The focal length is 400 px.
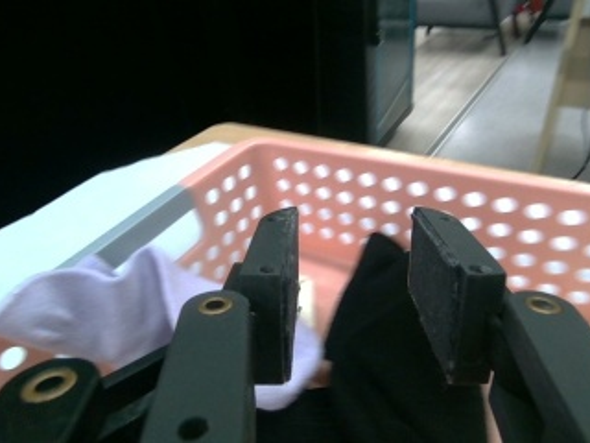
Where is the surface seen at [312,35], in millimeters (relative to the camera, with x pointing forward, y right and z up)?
(1204, 55, 559)

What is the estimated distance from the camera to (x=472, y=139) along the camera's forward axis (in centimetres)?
178.6

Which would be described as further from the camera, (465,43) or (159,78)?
(465,43)

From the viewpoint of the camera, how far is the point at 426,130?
1916 mm

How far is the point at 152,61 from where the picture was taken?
1273 mm

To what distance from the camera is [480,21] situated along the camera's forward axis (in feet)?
8.93

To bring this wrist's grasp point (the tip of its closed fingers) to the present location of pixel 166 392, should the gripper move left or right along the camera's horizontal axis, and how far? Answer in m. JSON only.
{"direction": "left", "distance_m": 0.034}

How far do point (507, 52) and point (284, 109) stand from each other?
7.306ft

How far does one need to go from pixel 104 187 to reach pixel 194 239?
280 millimetres

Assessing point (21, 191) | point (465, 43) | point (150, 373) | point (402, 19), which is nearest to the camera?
point (150, 373)

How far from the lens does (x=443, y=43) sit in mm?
3157

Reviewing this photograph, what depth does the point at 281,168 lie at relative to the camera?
0.850ft

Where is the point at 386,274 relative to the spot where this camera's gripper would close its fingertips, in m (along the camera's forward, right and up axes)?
(0.097, 0.032, -0.019)

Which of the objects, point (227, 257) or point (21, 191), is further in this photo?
point (21, 191)

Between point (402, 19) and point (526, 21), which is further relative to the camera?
point (526, 21)

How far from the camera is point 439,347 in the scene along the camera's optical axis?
84 mm

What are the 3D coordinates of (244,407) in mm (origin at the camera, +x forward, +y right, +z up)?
(51, -6, -23)

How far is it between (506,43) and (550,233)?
3444 millimetres

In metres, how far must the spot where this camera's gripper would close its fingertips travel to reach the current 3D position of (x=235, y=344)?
0.06

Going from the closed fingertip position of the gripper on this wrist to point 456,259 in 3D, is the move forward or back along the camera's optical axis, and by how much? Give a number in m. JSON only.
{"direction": "back", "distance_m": 0.033}

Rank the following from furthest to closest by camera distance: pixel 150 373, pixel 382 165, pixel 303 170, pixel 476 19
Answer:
pixel 476 19, pixel 303 170, pixel 382 165, pixel 150 373

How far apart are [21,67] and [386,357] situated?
114.3 centimetres

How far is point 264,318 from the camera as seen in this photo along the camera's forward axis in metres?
0.08

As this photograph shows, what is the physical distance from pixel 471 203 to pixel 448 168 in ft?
0.07

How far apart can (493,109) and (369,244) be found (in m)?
2.12

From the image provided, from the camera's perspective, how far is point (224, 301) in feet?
0.24

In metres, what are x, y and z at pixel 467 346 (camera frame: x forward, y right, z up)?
(0.077, 0.034, -0.025)
